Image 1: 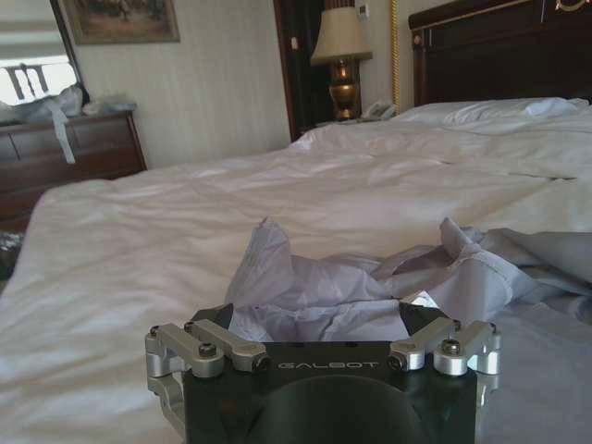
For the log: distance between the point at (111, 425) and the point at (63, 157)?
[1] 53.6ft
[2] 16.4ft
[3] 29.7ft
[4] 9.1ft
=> 4
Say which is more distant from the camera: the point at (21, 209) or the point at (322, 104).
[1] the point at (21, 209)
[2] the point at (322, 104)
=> 2
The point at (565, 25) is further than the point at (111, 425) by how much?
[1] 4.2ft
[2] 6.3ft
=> 1
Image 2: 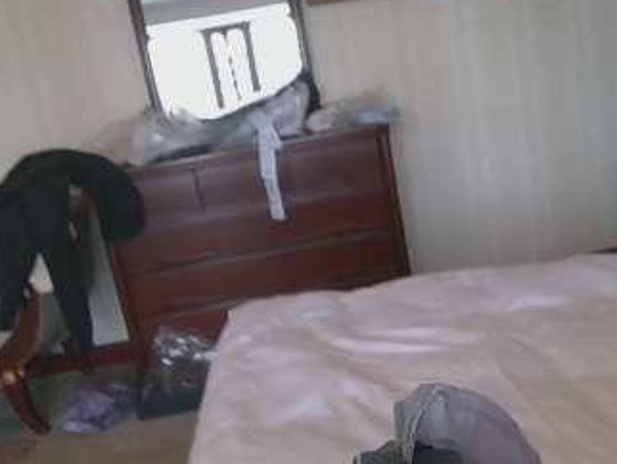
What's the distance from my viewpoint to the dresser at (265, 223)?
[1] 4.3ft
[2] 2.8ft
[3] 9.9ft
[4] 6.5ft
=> 3
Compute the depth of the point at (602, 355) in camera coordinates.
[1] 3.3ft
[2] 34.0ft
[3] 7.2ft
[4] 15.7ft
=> 1
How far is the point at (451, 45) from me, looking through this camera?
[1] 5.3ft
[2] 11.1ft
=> 2
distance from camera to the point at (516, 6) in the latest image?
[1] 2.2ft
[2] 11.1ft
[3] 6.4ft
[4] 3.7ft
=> 2
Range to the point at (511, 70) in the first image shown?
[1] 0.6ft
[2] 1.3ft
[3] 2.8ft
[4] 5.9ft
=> 4
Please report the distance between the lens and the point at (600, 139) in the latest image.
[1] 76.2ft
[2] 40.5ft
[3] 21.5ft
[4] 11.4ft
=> 4
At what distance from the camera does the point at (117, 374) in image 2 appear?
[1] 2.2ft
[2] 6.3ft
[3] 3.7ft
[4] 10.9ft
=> 4
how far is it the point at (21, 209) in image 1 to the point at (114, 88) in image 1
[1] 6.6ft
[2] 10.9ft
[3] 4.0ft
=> 3
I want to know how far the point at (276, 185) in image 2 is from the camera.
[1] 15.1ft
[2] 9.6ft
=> 2
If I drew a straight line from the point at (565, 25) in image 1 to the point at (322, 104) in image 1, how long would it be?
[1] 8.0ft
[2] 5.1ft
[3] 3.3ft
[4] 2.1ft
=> 1
